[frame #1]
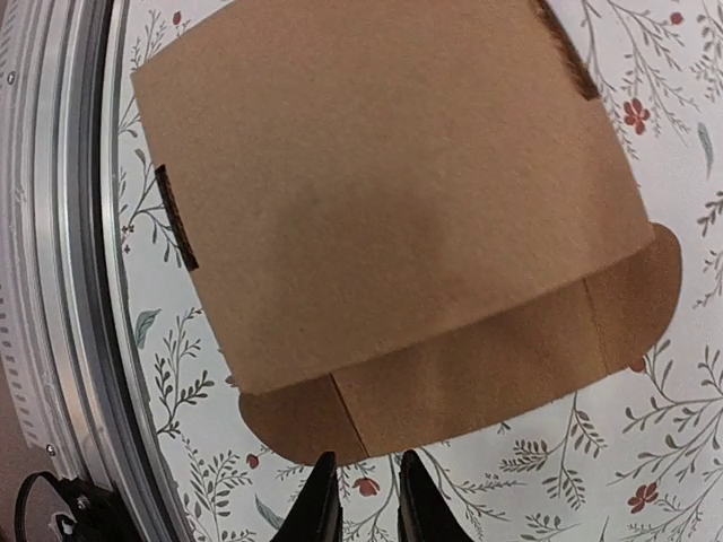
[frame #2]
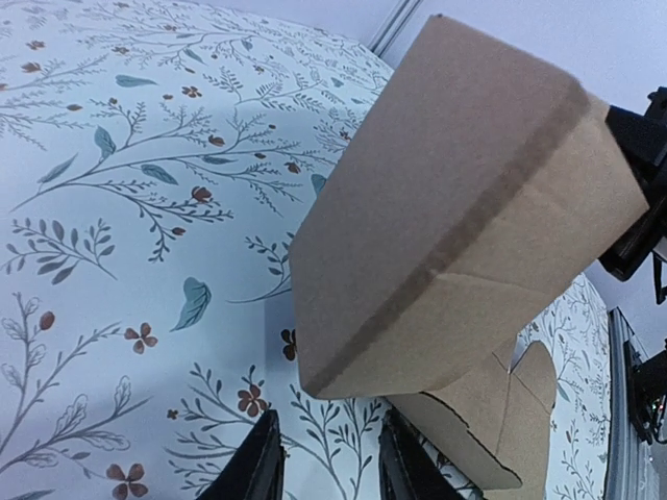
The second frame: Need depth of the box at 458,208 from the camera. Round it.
Depth: 0.07 metres.
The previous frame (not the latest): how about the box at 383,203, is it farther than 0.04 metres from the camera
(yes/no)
Yes.
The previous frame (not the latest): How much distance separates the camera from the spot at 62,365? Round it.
0.19 metres, roughly.
